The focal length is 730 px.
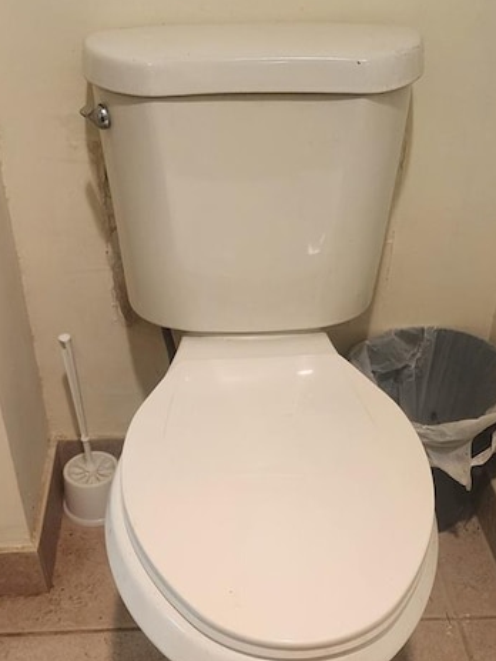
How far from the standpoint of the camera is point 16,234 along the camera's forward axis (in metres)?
1.19

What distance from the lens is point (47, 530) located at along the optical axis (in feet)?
4.06

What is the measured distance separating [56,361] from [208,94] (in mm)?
590

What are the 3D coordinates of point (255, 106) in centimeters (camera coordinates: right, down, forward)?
(1, -27, 94)

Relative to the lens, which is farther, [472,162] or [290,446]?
[472,162]

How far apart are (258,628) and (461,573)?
709 mm

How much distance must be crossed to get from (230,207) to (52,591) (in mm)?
718

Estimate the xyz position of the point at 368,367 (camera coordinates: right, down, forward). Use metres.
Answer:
(0.21, 0.07, 1.28)

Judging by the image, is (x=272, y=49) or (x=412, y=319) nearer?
(x=272, y=49)

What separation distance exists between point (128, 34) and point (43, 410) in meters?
0.67

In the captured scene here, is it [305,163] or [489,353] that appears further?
[489,353]

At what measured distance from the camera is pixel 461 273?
1.27 metres

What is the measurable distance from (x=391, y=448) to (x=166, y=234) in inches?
16.5

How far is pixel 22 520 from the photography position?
1.14 m

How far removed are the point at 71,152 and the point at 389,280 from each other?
56 cm

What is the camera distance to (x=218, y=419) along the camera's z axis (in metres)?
0.91

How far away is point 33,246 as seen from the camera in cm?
120

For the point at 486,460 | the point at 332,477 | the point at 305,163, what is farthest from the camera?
the point at 486,460

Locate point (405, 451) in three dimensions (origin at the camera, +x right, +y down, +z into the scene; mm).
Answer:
(186, 145, 862)

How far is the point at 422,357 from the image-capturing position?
1.33 meters

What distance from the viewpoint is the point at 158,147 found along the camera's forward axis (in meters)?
0.96

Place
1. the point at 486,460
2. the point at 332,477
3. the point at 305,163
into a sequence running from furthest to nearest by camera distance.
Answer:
the point at 486,460
the point at 305,163
the point at 332,477

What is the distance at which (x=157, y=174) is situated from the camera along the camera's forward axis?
980 mm
